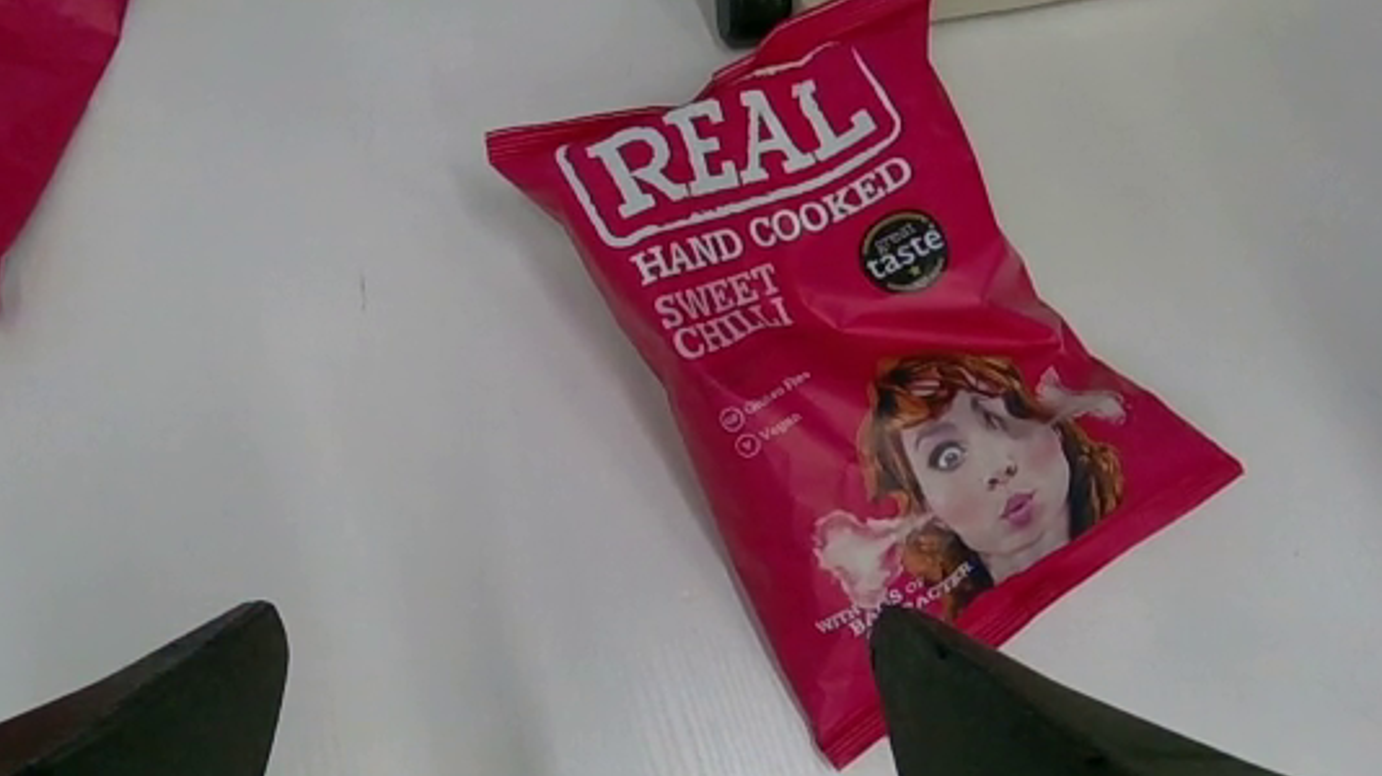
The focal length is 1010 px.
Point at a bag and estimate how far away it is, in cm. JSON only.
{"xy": [909, 441], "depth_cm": 35.1}
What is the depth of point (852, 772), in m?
0.374
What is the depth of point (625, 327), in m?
0.378
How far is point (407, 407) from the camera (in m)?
0.396
